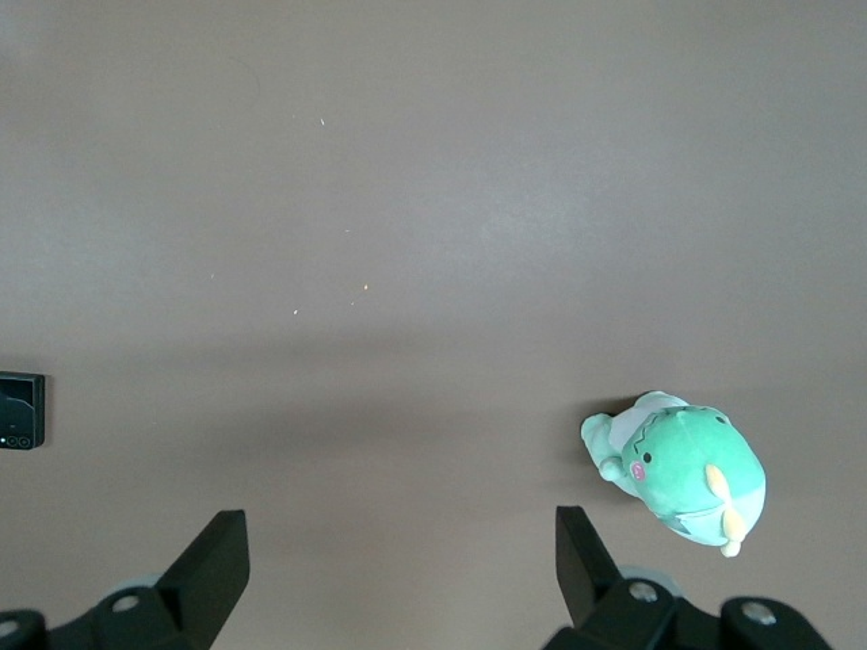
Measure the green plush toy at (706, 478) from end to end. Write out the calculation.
Real size ≈ 14.7 cm
Edge pixels: (621, 413), (757, 518)
Size in pixels = √((757 - 621)² + (518 - 413)²) = 172 px
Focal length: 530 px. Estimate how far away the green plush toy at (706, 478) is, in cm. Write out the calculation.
Depth = focal length × real size / size in pixels = 530 × 14.7 / 172 = 45.3 cm
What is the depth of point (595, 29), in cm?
53.0
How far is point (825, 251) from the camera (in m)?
0.55
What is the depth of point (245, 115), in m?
0.55
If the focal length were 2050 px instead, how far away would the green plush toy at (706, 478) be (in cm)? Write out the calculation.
Depth = focal length × real size / size in pixels = 2050 × 14.7 / 172 = 175.2 cm
